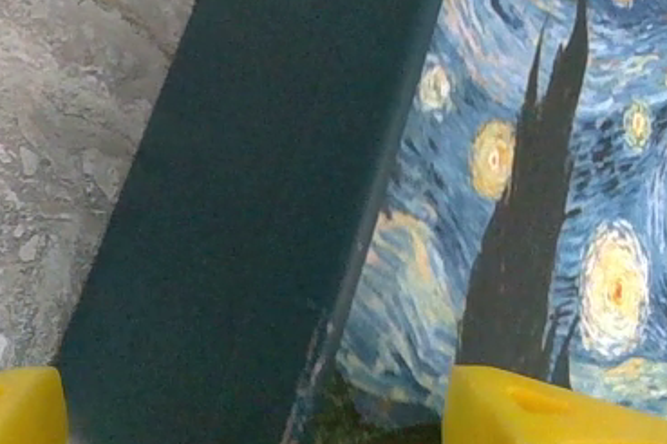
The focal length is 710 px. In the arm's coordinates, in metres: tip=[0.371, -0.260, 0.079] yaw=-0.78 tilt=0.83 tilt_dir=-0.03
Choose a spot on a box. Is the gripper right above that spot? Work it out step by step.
Box: pixel (272, 175)
Spot straight below the gripper: (245, 401)
Error right in the image ≈ 0.010 m
Error up in the image ≈ 0.030 m
Image right, in the arm's axes = (cos(yaw), sin(yaw)) = (cos(-0.78), sin(-0.78)) = (0.711, -0.703)
Image up, in the arm's axes = (-sin(yaw), cos(yaw)) = (0.703, 0.711)
Move = error right * image right + error up * image up = 0.010 * (0.711, -0.703) + 0.030 * (0.703, 0.711) = (0.028, 0.014) m
Target = tip + move = (0.371, -0.260) + (0.028, 0.014) = (0.399, -0.246) m
Distance to move = sqrt(0.028^2 + 0.014^2) = 0.031 m
Lined up (within 0.02 m)? 0.031 >= 0.02, so no
